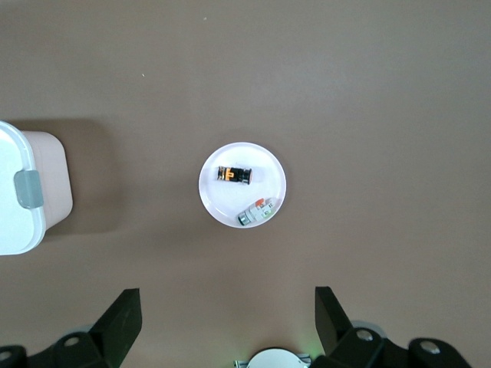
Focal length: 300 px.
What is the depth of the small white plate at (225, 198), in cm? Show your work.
True size: about 18.5 cm
Edges: (199, 185), (285, 185)
Size in the image = 285 - 199 = 86 px
Depth = focal length * true size / size in the image = 300 * 18.5 / 86 = 64.5 cm
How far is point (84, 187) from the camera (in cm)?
65.9
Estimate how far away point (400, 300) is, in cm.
68.7
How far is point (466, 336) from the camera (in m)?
0.70
